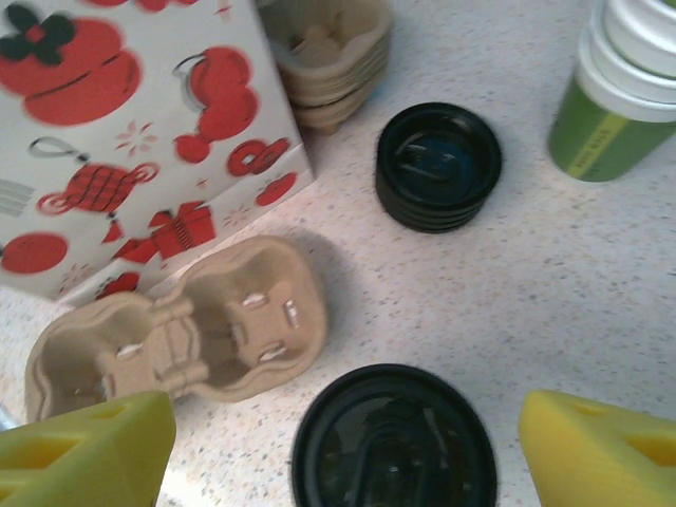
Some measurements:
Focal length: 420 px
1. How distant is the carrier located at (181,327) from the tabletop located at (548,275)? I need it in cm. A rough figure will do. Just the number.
27
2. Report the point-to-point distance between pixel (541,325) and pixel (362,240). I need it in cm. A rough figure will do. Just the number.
15
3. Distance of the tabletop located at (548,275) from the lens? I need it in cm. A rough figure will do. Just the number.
31
